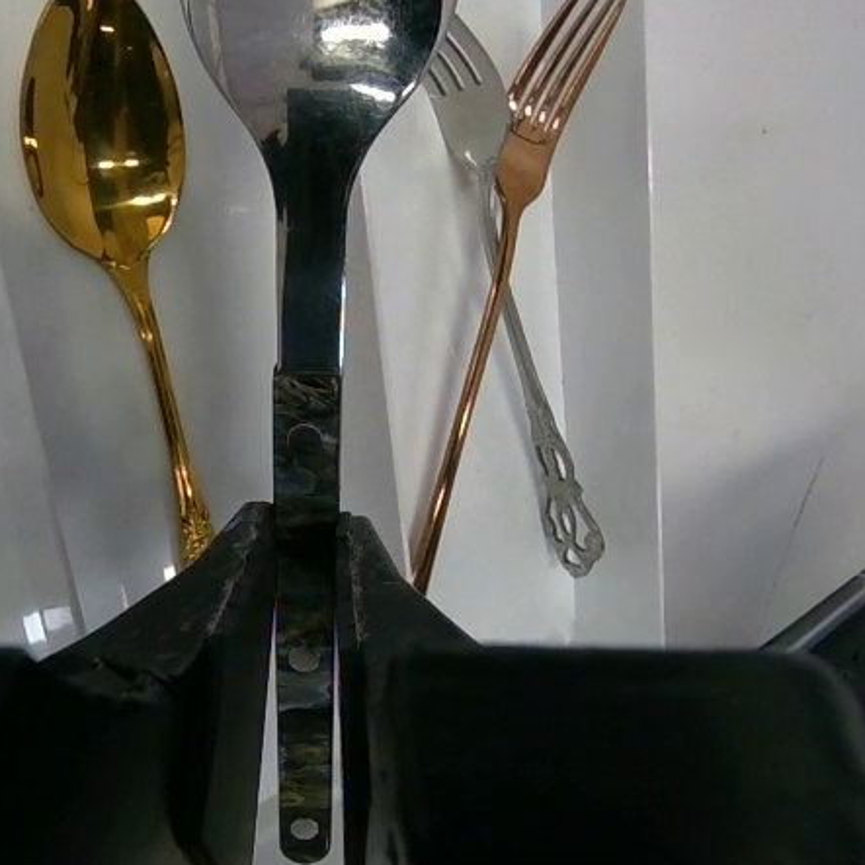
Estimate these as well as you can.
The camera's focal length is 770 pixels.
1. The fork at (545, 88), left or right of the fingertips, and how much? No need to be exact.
6 cm right
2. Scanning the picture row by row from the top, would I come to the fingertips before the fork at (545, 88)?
no
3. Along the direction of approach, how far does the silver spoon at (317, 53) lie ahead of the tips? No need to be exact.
~3 cm
